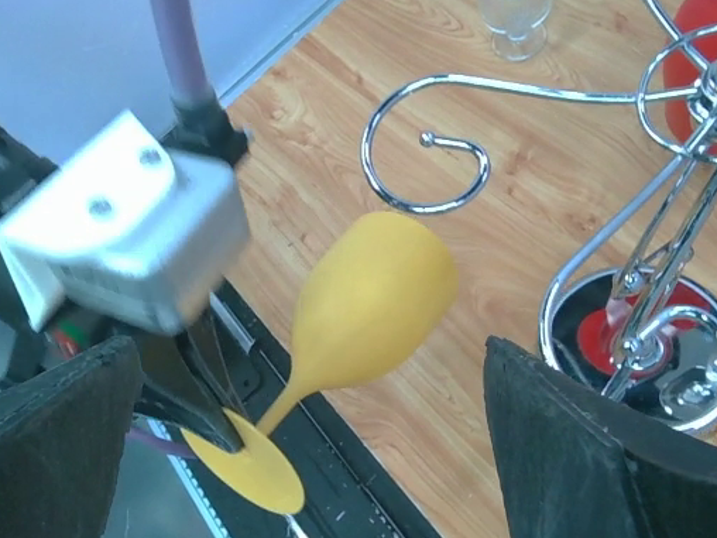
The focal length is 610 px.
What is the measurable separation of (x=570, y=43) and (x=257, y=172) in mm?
352

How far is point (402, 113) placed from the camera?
648mm

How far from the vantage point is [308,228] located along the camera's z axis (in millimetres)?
626

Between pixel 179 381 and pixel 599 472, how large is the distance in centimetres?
18.6

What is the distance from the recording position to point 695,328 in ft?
1.522

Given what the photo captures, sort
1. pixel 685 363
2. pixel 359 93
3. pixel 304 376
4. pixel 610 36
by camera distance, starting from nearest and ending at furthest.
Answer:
pixel 304 376 < pixel 685 363 < pixel 610 36 < pixel 359 93

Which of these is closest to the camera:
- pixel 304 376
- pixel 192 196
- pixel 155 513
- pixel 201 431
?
pixel 192 196

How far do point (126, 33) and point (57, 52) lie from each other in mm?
81

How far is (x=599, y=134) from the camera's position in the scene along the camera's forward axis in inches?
22.54

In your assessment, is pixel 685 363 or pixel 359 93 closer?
pixel 685 363

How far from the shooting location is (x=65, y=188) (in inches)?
5.81

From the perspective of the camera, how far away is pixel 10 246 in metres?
0.145

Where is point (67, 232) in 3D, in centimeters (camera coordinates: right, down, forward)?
(-6.9, -0.9, 14.0)

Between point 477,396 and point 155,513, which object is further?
point 155,513

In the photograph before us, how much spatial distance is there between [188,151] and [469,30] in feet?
1.903

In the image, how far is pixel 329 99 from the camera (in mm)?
686

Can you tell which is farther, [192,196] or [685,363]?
[685,363]

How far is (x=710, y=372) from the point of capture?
17.77 inches

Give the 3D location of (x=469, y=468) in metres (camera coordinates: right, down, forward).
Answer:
(0.088, 0.160, 0.489)

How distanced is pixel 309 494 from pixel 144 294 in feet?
1.365

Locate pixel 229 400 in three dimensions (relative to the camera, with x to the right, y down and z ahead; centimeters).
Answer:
(-5.8, 5.9, 26.7)

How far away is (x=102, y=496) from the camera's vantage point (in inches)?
4.83

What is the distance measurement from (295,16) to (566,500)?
0.824 metres
